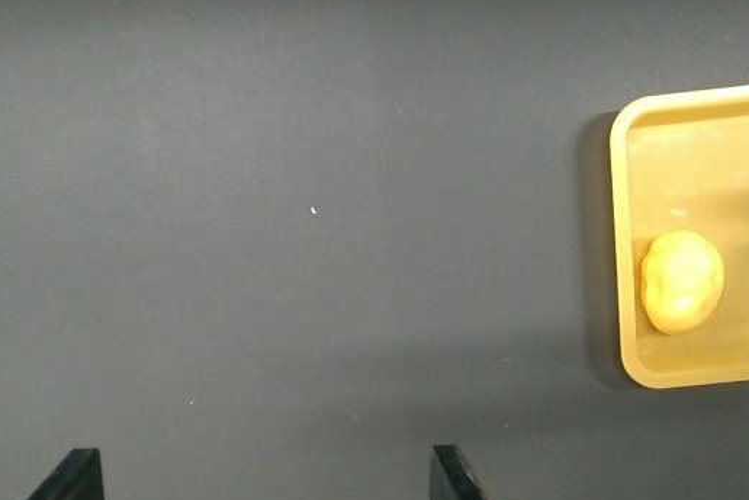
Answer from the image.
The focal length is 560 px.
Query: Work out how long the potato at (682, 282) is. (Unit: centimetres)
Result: 8.8 centimetres.
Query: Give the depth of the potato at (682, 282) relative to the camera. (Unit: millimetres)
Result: 472 millimetres.
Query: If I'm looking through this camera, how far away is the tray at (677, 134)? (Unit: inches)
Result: 20.3 inches.
